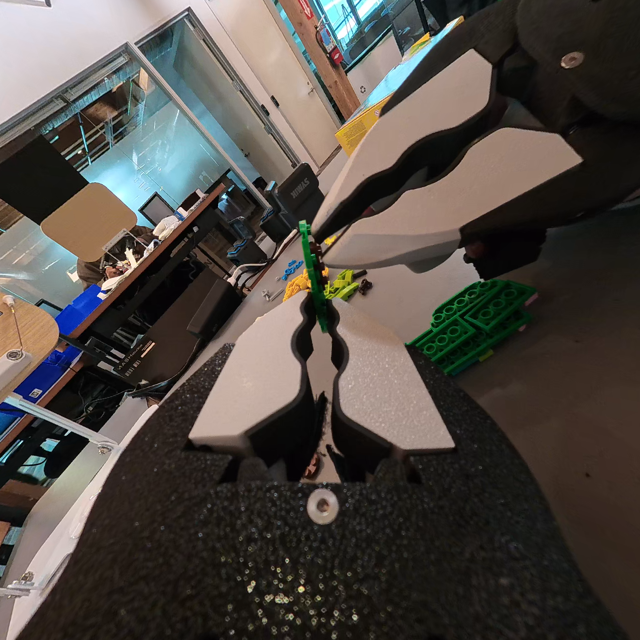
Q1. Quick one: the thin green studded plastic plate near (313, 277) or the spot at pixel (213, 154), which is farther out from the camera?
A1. spot at pixel (213, 154)

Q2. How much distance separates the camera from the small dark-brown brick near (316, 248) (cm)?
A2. 12.2

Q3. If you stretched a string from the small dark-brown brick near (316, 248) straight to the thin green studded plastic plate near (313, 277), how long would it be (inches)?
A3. 0.5

